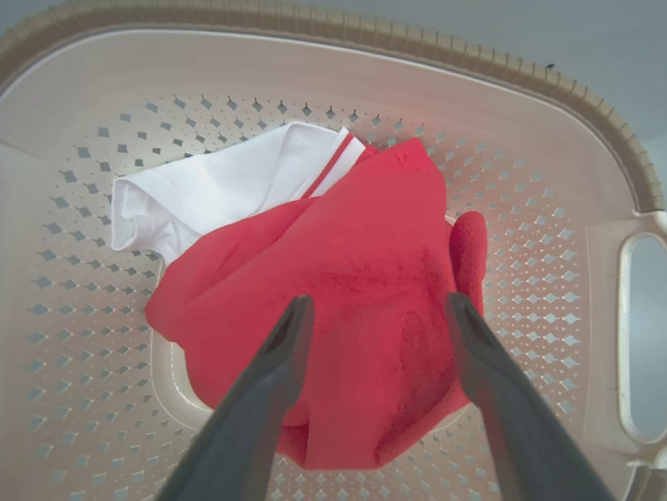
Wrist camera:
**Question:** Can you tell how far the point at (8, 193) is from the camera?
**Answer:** Around 152 mm.

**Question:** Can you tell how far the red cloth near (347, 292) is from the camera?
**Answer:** Around 125 mm.

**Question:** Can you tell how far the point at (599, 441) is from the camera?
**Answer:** Around 121 mm.

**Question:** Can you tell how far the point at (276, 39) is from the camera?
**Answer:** Around 125 mm.

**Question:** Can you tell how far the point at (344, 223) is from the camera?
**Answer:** Around 125 mm.

